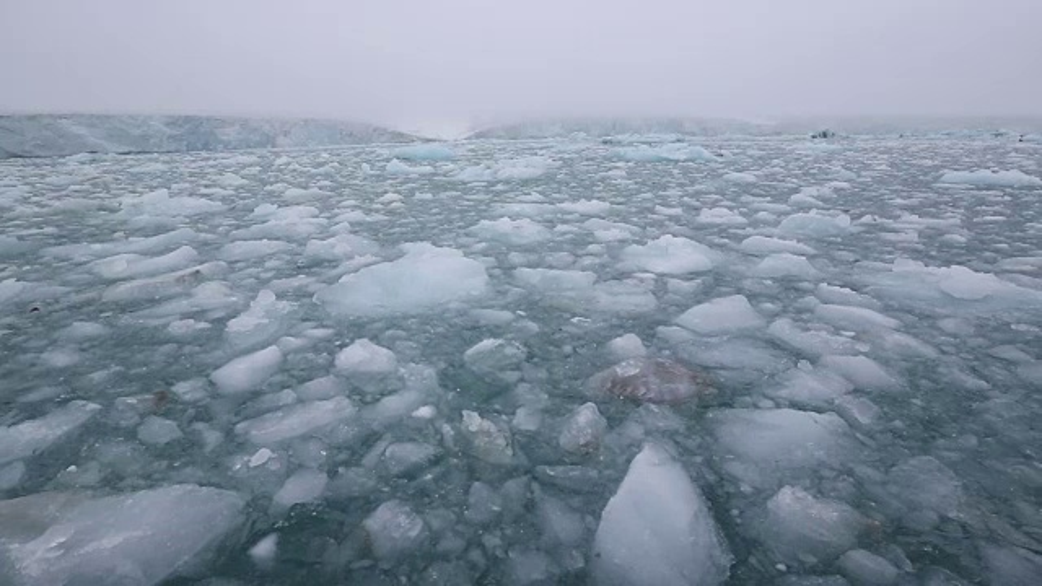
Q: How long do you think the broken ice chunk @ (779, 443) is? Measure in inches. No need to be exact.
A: approximately 28 in
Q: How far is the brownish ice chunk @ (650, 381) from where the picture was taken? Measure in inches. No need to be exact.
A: approximately 145 in
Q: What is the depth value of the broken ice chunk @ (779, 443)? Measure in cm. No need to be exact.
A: approximately 322 cm
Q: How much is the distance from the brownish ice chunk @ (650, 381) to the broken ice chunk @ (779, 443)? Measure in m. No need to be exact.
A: approximately 0.77 m
